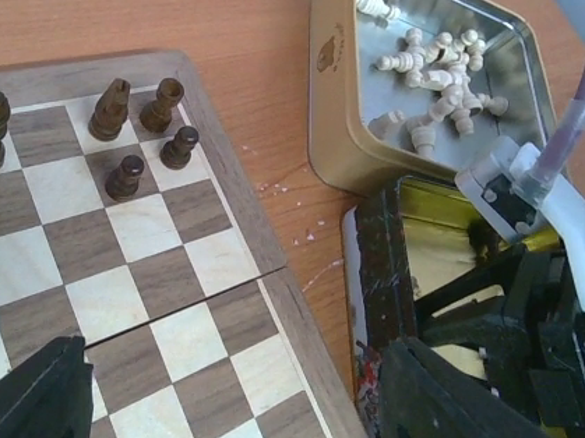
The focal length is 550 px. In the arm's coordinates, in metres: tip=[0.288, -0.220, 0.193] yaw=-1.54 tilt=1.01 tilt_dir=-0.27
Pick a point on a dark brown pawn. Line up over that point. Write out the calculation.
Dark brown pawn: pixel (157, 113)
Spot straight below the gripper: (74, 433)
Gap right in the picture ≈ 0.020 m
Gap up in the picture ≈ 0.150 m
Picture right, in the arm's axes = (cos(yaw), sin(yaw)) = (cos(-1.54), sin(-1.54)) = (0.031, -1.000)
Picture up, in the arm's axes = (-sin(yaw), cos(yaw)) = (1.000, 0.031)
Move = gap right · picture right + gap up · picture up = 0.020 · (0.031, -1.000) + 0.150 · (1.000, 0.031) = (0.151, -0.015) m
New position = tip + move = (0.288, -0.220) + (0.151, -0.015) = (0.439, -0.235) m
Distance to move = √(0.151² + (-0.015)²) = 0.152 m
Lined up to begin with (within 0.02 m)? 0.152 ≥ 0.02, so no
